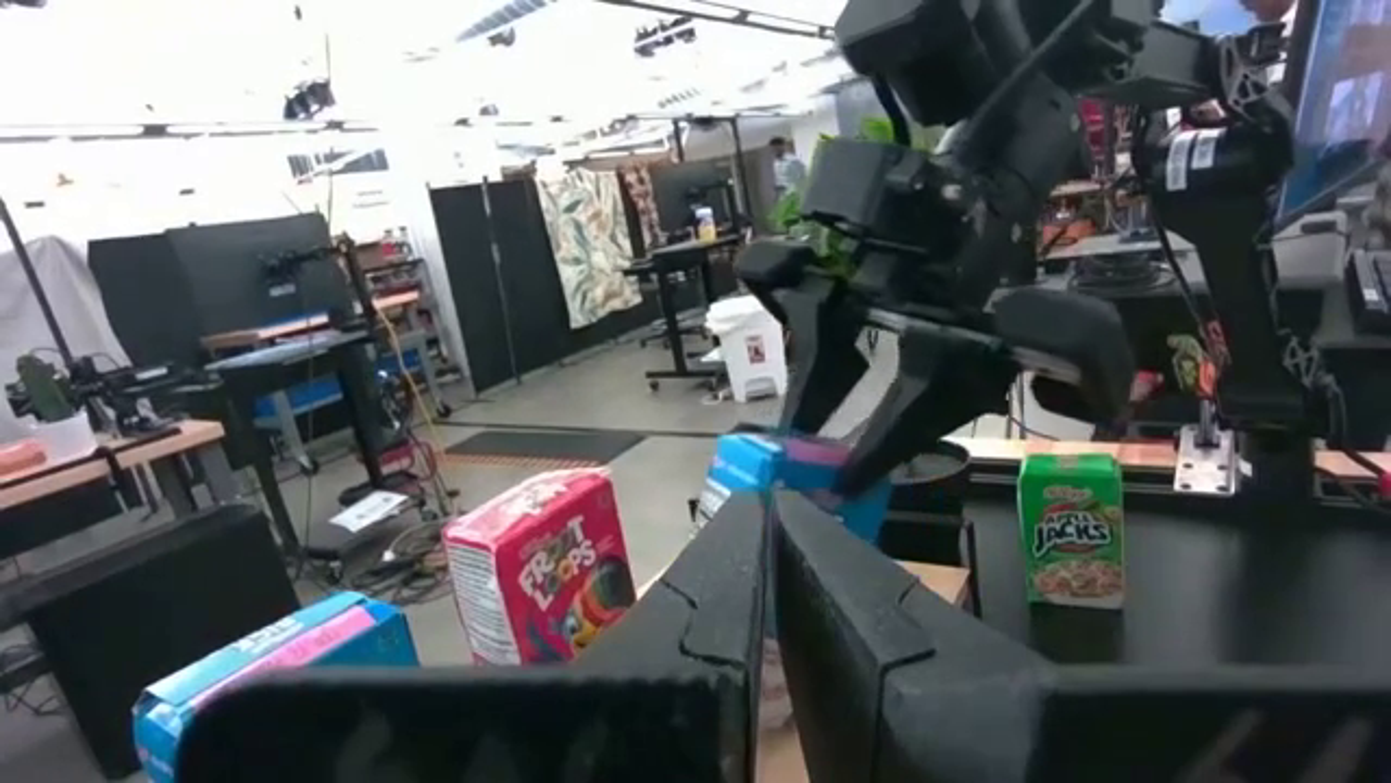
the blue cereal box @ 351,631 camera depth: 23.5 cm
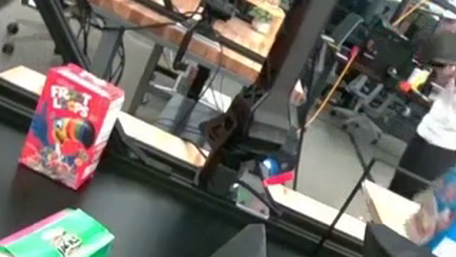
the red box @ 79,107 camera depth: 49.5 cm
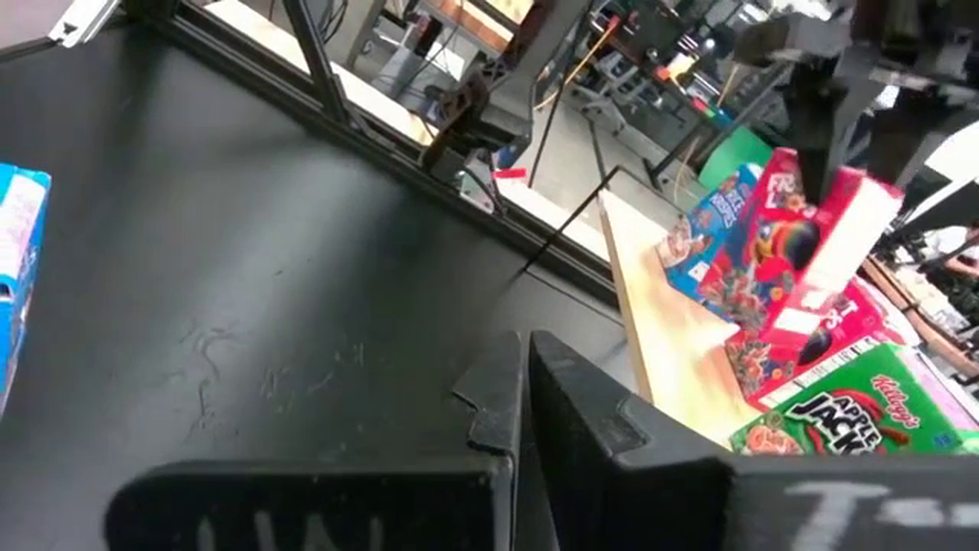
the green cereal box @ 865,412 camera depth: 28.6 cm
